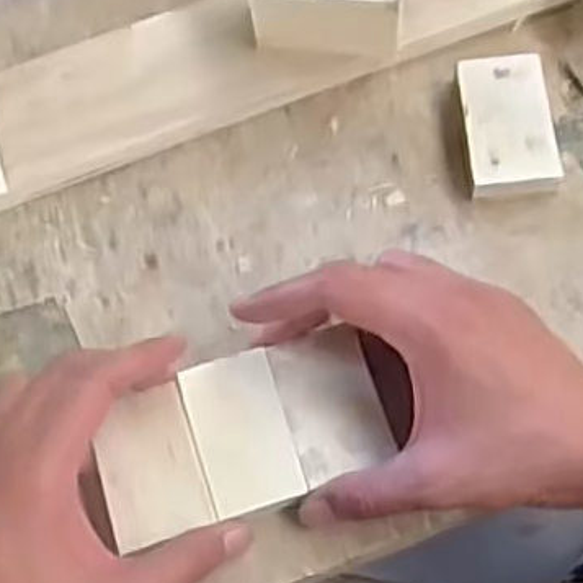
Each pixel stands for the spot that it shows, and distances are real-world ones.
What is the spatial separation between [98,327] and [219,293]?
65 mm

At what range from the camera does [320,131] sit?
1.809 ft

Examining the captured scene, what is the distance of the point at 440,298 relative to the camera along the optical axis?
0.434 meters

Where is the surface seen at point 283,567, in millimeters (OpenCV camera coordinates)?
(-4, 127, 459)

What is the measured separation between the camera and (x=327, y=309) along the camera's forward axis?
0.440m

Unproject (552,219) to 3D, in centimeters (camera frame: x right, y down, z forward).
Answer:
(13.3, -3.6, 51.1)

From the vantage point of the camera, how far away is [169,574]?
0.428 meters

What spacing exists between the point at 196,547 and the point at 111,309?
14.9 centimetres

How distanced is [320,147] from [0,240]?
179 mm

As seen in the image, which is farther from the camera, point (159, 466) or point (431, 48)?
point (431, 48)

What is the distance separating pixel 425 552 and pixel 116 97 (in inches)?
31.58

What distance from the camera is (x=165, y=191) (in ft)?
1.809

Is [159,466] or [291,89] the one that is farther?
[291,89]

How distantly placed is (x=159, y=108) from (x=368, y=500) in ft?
0.822

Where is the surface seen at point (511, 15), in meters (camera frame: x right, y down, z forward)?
(0.121, -0.150, 0.559)

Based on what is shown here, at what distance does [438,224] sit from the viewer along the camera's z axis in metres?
0.518

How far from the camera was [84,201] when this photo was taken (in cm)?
55.5

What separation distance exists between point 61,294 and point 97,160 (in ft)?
0.248

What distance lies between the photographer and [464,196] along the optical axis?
0.524 m

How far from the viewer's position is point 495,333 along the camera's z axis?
424 mm
